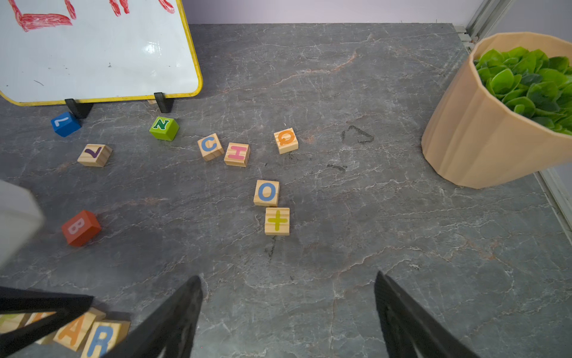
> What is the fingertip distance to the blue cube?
about 445 mm
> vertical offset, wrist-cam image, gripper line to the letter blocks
down: 133 mm
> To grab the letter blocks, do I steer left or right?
left
